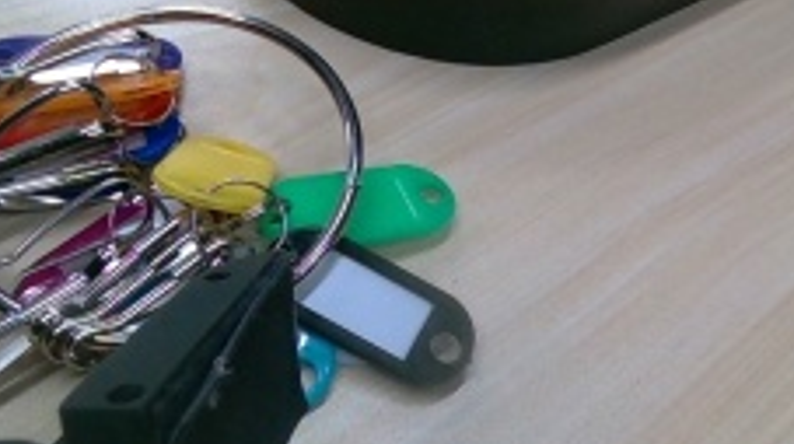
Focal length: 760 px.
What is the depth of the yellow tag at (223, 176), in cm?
15.6
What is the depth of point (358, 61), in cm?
21.7
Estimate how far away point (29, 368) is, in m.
0.145
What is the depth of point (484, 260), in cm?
18.4
